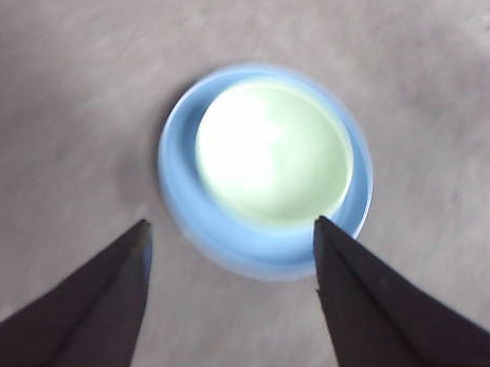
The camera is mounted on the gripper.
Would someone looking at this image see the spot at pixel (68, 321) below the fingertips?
Yes.
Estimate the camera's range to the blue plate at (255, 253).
Its depth is about 41.5 cm.
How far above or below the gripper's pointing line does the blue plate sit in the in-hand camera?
18.5 cm down in the tool frame.
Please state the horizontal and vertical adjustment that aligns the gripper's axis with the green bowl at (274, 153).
Move the gripper 3.8 cm right and 12.4 cm down.
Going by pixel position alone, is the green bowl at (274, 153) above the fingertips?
Yes.
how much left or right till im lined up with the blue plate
It comes to 1.7 cm right.
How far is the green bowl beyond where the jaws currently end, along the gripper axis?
Still 31.6 cm.
